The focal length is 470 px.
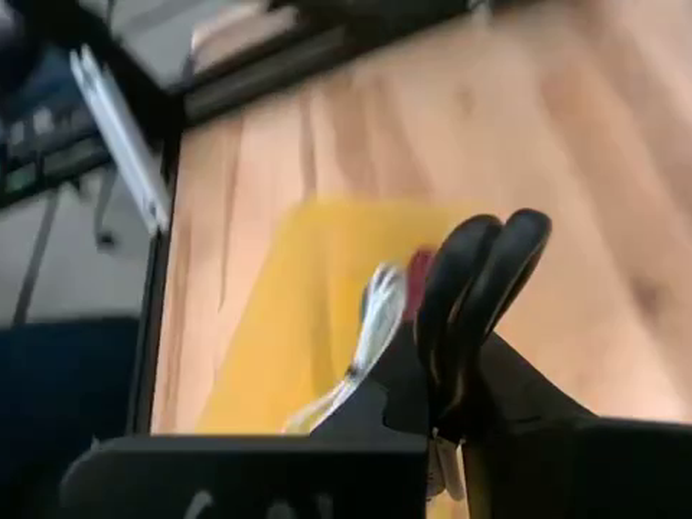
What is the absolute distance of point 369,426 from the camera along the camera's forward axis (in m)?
0.059

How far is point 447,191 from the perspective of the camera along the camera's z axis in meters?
0.322

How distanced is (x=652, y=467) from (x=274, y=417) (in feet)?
0.899

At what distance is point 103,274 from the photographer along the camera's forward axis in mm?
1344

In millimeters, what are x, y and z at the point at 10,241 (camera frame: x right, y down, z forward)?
(-1099, -59, 1591)

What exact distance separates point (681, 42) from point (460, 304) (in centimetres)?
35.3

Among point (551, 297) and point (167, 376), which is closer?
point (551, 297)

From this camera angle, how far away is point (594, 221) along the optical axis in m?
0.266

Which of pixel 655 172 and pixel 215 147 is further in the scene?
pixel 215 147

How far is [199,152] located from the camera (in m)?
0.464

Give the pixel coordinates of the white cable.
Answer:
(375,320)

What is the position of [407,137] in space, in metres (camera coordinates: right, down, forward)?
(0.049, -0.096, 0.361)

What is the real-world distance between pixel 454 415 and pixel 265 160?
0.365 metres

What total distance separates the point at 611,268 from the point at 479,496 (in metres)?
0.219

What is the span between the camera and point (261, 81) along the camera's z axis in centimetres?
46.3

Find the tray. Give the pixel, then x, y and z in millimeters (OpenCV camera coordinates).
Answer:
(286, 309), at (-41, 34, 322)

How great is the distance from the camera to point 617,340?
226 mm

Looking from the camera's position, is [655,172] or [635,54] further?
[635,54]

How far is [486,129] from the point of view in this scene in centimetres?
33.7
